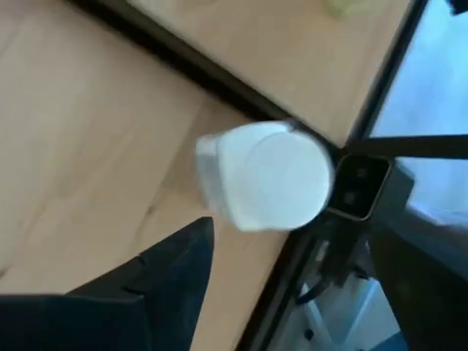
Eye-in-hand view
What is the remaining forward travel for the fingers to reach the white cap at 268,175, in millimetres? 28 mm.
